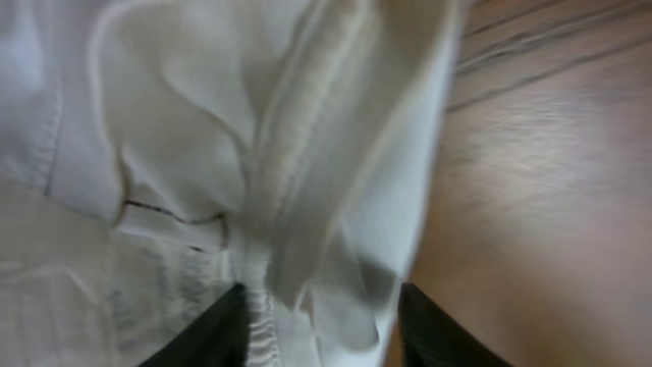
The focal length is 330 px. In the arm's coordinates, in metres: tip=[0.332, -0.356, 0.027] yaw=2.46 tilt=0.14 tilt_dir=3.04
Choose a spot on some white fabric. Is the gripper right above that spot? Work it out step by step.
White fabric: at (218, 121)
Spot straight below the gripper: (317, 257)
Offset right in the image ≈ -0.029 m
Offset up in the image ≈ 0.047 m
Image right, in the arm's axes = (cos(yaw), sin(yaw)) = (cos(2.46), sin(2.46)) = (-0.777, 0.630)
Image up, in the arm's axes = (-sin(yaw), cos(yaw)) = (-0.630, -0.777)
Move = offset right × image right + offset up × image up = -0.029 × (-0.777, 0.630) + 0.047 × (-0.630, -0.777) = (-0.007, -0.055) m
New position = tip + move = (0.332, -0.356) + (-0.007, -0.055) = (0.325, -0.411) m
Distance to move = √((-0.007)² + (-0.055)²) = 0.055 m
Lined up (within 0.02 m)? 0.055 ≥ 0.02, so no
